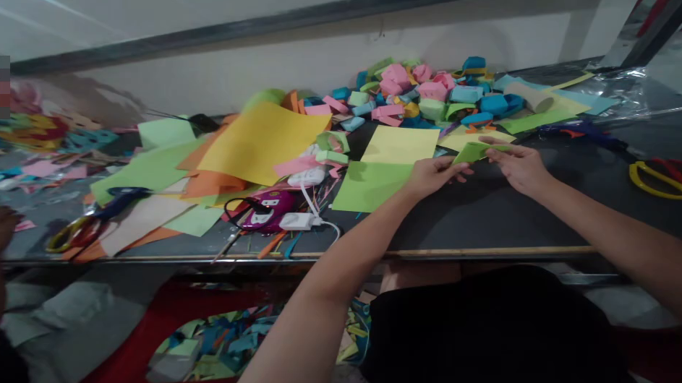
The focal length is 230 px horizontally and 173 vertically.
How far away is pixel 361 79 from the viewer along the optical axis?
0.633m

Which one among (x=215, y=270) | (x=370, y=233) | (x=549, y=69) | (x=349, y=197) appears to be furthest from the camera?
(x=215, y=270)

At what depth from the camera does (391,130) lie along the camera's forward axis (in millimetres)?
506

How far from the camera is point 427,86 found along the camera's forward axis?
1.604 ft

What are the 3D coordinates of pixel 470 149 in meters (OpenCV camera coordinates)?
(0.188, -0.082, 0.302)

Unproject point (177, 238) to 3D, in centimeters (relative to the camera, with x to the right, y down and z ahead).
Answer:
(-30.7, 12.1, 55.1)

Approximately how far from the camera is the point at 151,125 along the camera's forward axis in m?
0.852

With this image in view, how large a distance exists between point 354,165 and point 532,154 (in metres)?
0.332

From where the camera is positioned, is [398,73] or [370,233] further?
[398,73]

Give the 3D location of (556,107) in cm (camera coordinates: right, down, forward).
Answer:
(49.2, -25.9, 42.3)

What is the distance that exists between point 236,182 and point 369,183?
28.8cm

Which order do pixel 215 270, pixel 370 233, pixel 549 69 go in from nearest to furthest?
pixel 370 233 < pixel 549 69 < pixel 215 270

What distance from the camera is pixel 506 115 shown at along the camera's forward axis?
1.456 ft

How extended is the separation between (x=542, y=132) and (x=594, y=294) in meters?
0.878

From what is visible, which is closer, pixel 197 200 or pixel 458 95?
pixel 458 95

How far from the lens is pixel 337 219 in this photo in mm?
429

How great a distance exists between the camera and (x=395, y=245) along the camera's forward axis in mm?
350

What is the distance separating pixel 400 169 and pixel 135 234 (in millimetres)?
573

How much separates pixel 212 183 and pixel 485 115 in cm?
63.0

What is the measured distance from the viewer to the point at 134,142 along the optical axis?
3.174 ft

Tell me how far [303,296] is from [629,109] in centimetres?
75.0

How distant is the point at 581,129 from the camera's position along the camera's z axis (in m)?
0.335
